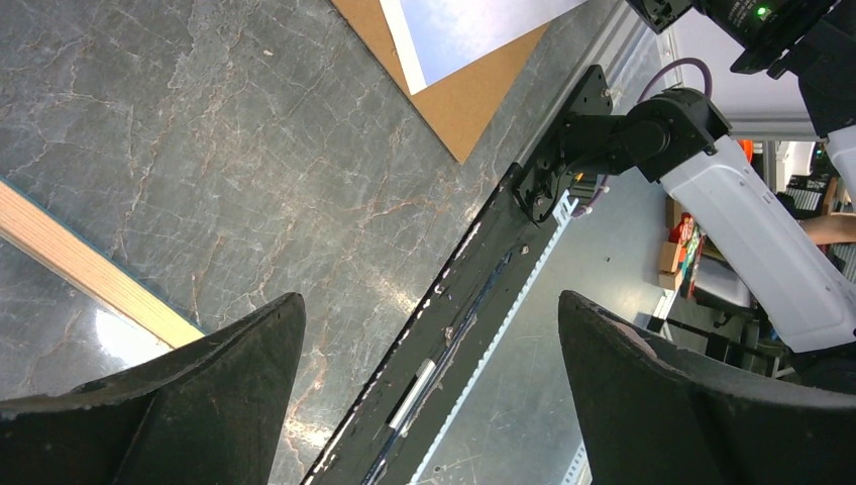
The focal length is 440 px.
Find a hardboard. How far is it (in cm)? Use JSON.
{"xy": [458, 101], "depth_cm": 37.1}
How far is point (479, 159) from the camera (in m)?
0.41
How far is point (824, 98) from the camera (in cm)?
29.8
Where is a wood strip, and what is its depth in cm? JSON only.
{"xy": [33, 231], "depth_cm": 20.2}
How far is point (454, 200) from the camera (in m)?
0.40
